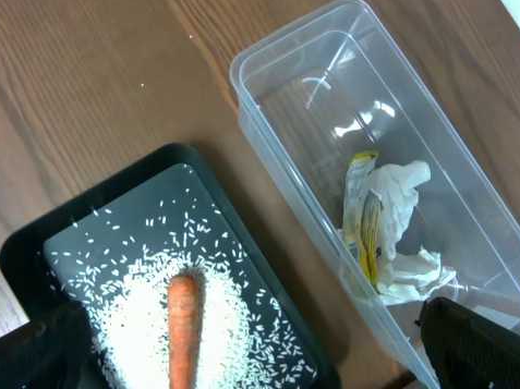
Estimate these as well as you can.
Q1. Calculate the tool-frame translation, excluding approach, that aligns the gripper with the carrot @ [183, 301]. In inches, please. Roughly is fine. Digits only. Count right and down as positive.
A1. [-2, 6]

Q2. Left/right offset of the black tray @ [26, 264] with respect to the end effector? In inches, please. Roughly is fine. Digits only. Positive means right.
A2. -8

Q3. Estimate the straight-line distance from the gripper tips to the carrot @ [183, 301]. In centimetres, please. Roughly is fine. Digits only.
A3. 23

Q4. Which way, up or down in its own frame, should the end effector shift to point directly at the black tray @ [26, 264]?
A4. down

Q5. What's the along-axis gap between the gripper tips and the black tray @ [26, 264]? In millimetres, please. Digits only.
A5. 183

